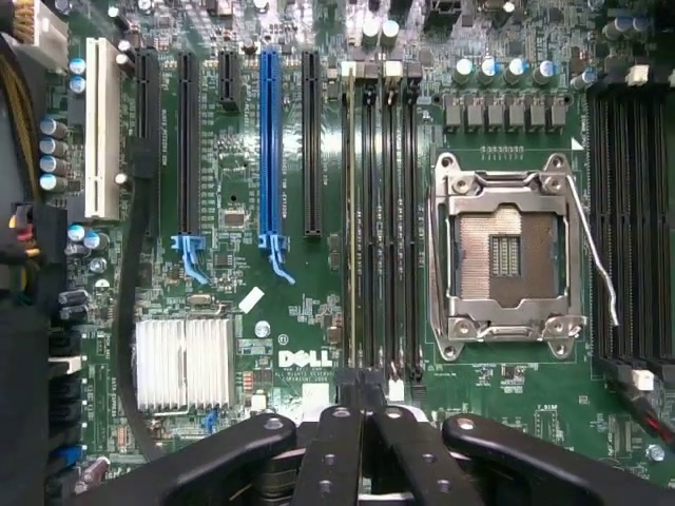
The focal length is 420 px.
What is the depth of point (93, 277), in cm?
20.7
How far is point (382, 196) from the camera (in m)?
0.206
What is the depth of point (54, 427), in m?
0.196
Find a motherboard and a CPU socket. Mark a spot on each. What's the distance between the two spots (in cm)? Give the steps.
Motherboard: pixel (378, 178), depth: about 20.6 cm
CPU socket: pixel (502, 229), depth: about 20.4 cm
Difference in the image plane: about 6.6 cm
Depth difference = 20.6 - 20.4 = 0.2 cm
Distance = sqrt(difference in the image plane^2 + depth difference^2) = sqrt(6.6^2 + 0.2^2) = 6.6 cm
